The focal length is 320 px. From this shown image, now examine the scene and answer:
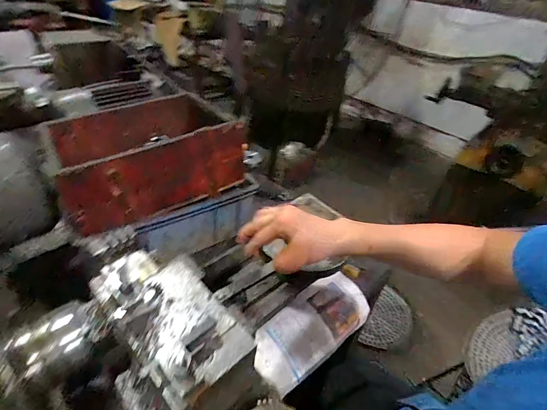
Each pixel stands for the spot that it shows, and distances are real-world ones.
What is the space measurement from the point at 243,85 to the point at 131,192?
1.02 meters

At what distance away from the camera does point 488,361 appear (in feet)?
2.27

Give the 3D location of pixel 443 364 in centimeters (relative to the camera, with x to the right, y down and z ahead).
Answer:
(69.1, 64.6, 130.5)

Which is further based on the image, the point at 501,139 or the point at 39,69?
the point at 501,139

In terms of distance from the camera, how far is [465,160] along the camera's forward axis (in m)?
1.75

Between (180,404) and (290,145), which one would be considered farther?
(290,145)

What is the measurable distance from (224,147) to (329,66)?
0.66 m

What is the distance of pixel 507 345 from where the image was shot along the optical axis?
71.9 centimetres

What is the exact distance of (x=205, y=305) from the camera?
1.399 ft

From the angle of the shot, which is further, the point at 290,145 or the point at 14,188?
the point at 290,145

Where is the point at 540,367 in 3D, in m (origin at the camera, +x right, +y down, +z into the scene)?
(0.195, 0.119, 0.236)

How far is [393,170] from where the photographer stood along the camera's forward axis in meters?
2.22

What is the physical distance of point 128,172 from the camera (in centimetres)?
57.7

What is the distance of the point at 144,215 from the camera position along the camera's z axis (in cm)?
62.7

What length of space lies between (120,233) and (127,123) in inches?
12.66

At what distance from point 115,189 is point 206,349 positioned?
340 millimetres

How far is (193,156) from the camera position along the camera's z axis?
627 mm

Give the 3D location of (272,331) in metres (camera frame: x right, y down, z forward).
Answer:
(-0.001, 0.231, 0.583)

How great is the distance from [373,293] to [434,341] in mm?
836

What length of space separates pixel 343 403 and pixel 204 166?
51.0 centimetres

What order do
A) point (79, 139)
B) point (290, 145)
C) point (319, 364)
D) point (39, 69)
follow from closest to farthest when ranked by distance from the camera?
point (319, 364) < point (79, 139) < point (39, 69) < point (290, 145)

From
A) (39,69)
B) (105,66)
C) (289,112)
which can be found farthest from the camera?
(289,112)

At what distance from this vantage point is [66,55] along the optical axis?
1230 millimetres
